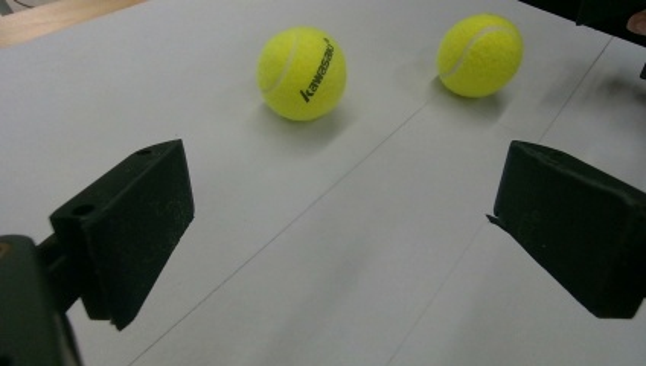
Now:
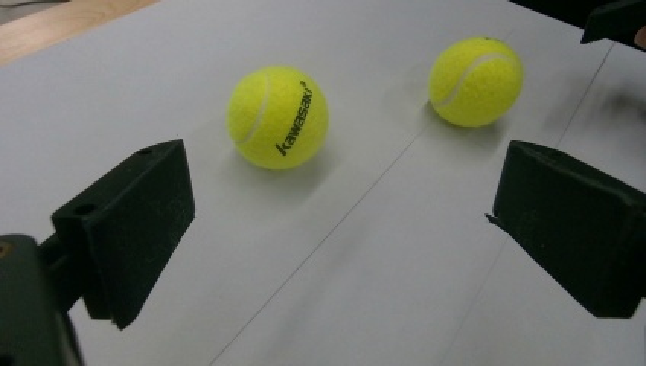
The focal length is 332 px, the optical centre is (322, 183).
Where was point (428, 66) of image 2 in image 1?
[437, 48]
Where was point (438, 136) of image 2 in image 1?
[444, 105]
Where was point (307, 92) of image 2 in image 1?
[329, 47]
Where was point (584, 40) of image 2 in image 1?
[578, 23]
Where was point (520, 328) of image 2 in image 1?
[514, 261]
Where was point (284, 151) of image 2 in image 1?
[307, 98]
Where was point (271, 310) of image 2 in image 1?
[291, 232]
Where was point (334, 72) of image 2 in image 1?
[351, 48]
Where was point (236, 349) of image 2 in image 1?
[259, 261]
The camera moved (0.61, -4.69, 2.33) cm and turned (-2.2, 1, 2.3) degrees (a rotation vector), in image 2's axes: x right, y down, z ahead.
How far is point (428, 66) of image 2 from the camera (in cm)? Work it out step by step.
Same point in image 1: (437, 48)
Lens distortion: small
Corrected for the turn = (437, 48) rotated by (2.2, -1, -2.3) degrees = (427, 29)
Shift in y = 29 − 66 = -37 px
Pixels from centre = 29 − 183 = -154 px
Depth = (focal length × move down − pixels from centre × move ahead) ÷ shift = (332 × (-4.69) − (-154) × 2.33) ÷ (-37) = (-1557.08 − (-358.82)) ÷ (-37) = -1198.26 ÷ (-37) = 32.4 cm
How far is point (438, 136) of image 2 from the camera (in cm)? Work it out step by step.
Same point in image 1: (444, 105)
Lens distortion: small
Corrected for the turn = (444, 105) rotated by (2.2, -1, -2.3) degrees = (435, 87)
Shift in y = 87 − 136 = -49 px
Pixels from centre = 87 − 183 = -96 px
Depth = (focal length × move down − pixels from centre × move ahead) ÷ shift = (332 × (-4.69) − (-96) × 2.33) ÷ (-49) = (-1557.08 − (-223.68)) ÷ (-49) = -1333.4 ÷ (-49) = 27.2 cm
